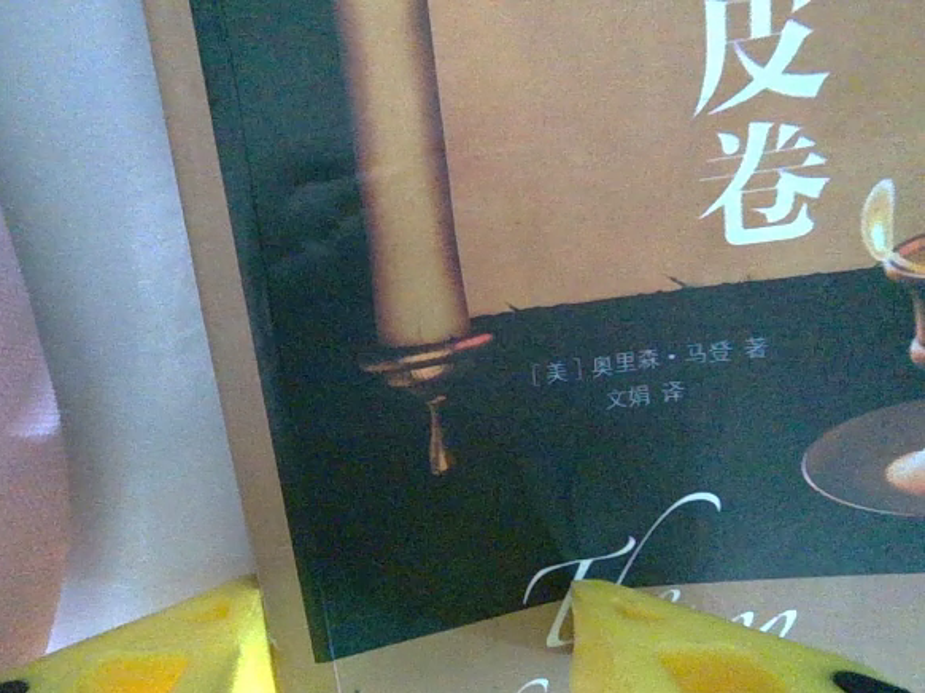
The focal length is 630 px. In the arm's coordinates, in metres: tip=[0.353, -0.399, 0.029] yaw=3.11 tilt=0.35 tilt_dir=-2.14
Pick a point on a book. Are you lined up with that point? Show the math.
Book: pixel (623, 398)
Spot straight below the gripper: (427, 613)
Offset right in the picture ~ 0.025 m
Offset up in the picture ~ 0.034 m
Picture right, in the arm's axes = (cos(yaw), sin(yaw)) = (cos(3.11), sin(3.11)) = (-1.000, 0.032)
Picture up, in the arm's axes = (-sin(yaw), cos(yaw)) = (-0.032, -1.000)
Move = offset right * picture right + offset up * picture up = 0.025 * (-1.000, 0.032) + 0.034 * (-0.032, -1.000) = (-0.026, -0.033) m
Target = tip + move = (0.353, -0.399) + (-0.026, -0.033) = (0.327, -0.432) m
Length of the move = sqrt((-0.026)**2 + (-0.033)**2) = 0.042 m
Lined up (within 0.02 m)? 0.042 >= 0.02, so no
